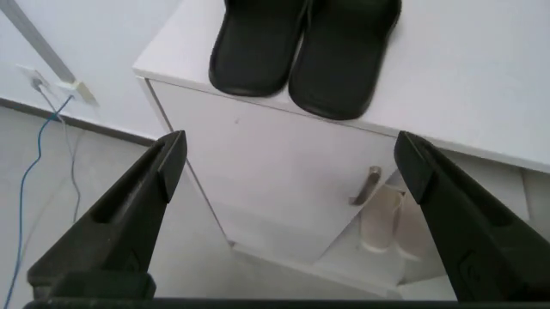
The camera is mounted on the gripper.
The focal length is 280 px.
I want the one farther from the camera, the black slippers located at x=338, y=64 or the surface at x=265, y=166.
the surface at x=265, y=166
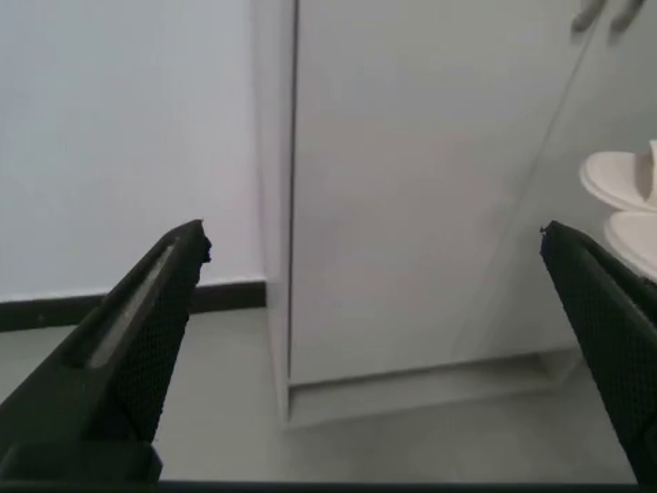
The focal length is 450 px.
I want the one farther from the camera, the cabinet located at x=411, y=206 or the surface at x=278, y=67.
the cabinet located at x=411, y=206
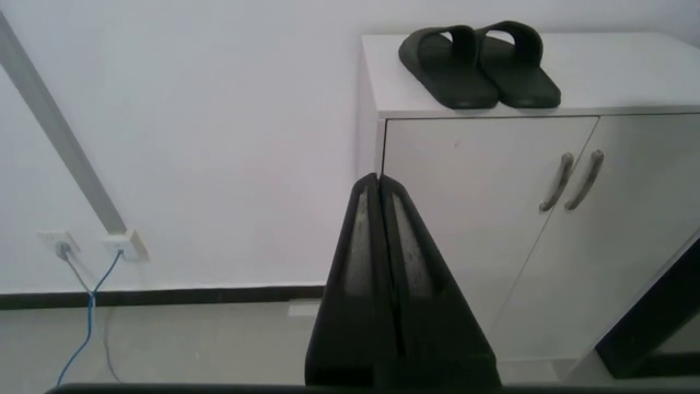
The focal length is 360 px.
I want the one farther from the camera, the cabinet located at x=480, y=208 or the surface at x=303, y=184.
the surface at x=303, y=184
